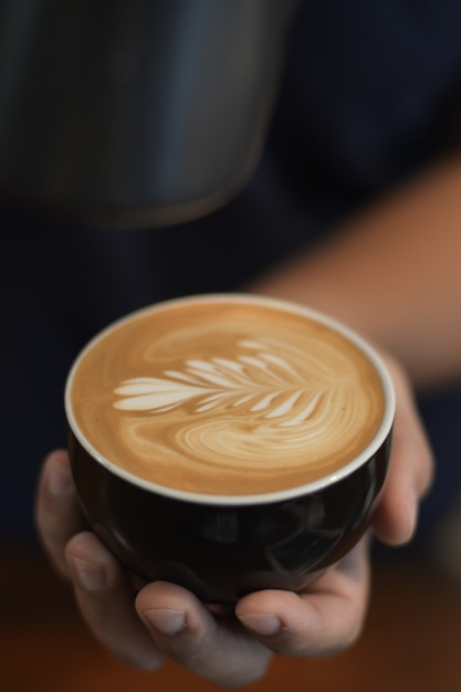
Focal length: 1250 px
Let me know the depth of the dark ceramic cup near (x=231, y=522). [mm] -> Estimated at 386 mm.
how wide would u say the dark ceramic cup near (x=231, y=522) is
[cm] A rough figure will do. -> I'd put it at 9 cm.
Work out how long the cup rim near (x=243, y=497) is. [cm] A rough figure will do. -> around 10 cm
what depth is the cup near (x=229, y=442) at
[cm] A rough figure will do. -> That's 41 cm.
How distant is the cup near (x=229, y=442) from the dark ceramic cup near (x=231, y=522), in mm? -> Approximately 35 mm.
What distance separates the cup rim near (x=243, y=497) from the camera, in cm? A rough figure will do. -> I'd estimate 38 cm.
